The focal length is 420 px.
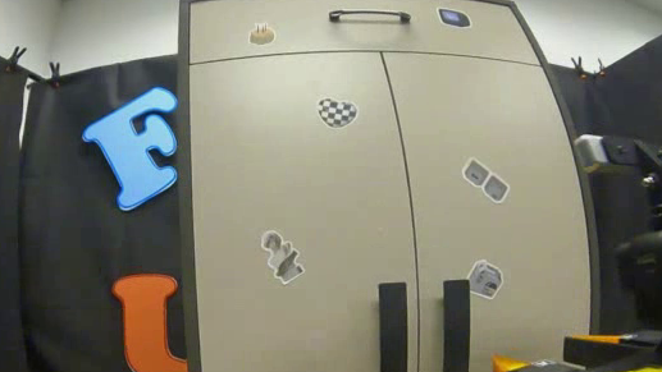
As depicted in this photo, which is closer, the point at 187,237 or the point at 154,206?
the point at 187,237

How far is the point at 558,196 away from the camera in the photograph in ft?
1.661

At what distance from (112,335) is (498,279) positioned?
79.8cm

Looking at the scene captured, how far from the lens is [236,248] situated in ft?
1.419

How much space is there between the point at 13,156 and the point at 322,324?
84.5cm

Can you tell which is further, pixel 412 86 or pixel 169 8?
pixel 169 8

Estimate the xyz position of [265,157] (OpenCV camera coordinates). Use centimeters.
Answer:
(-7.4, -3.8, 46.9)

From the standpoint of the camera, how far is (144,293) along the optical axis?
2.615 ft

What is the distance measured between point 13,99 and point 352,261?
0.925m

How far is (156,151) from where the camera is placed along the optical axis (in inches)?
35.92

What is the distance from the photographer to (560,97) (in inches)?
21.94

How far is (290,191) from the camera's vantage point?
46.0 centimetres

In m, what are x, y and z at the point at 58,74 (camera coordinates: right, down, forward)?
(-0.714, -0.408, 0.918)

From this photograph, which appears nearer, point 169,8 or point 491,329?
point 491,329

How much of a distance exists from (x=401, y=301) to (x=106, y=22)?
1.476m

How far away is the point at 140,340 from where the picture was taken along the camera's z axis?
760 millimetres

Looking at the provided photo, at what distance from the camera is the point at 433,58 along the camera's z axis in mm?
544
